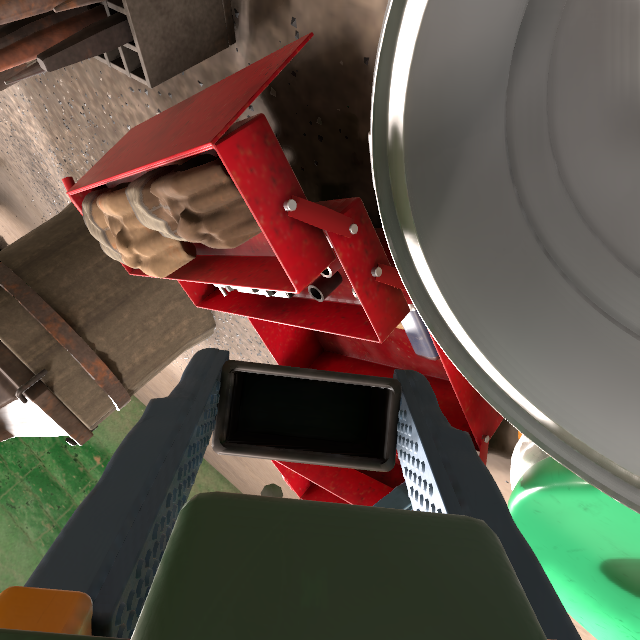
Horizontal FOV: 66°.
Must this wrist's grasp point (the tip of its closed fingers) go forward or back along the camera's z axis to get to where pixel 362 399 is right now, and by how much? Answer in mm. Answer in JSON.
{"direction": "forward", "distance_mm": 20}

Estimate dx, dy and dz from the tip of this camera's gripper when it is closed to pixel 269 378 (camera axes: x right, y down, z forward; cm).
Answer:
(-1.6, 0.1, 1.9)

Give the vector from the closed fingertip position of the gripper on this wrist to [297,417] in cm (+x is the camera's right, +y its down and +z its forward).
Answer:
(-0.5, 1.6, 1.7)

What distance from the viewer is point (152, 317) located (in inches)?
45.44

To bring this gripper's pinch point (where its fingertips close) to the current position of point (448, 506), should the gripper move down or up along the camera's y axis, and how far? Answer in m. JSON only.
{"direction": "down", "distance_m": 0.017}

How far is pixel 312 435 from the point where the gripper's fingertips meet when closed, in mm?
28

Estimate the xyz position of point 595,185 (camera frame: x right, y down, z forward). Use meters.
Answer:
(0.155, -0.076, 0.276)

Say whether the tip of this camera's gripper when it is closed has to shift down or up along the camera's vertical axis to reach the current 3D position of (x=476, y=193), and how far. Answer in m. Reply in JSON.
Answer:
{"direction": "up", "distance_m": 0.080}

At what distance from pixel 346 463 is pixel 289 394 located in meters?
0.05

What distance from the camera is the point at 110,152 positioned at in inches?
24.95

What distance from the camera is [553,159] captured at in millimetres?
255

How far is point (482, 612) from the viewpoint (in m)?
0.04

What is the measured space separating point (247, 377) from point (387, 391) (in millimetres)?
57

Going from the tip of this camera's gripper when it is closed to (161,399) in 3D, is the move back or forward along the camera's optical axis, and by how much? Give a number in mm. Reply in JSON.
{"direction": "back", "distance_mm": 42}

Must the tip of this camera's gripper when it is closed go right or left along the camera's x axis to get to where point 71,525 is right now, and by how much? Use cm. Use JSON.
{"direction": "left", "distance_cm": 3.8}

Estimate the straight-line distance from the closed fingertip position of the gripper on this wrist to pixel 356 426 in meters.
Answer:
0.03

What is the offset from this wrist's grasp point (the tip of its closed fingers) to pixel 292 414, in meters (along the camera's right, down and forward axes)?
(-0.007, 0.015, 0.017)

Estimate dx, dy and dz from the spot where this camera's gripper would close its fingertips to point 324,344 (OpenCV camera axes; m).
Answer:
(0.012, 0.025, 0.761)

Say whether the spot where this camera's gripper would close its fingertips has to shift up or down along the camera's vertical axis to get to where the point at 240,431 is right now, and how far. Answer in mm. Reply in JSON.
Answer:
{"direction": "down", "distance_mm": 20}

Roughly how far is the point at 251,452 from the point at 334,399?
50mm
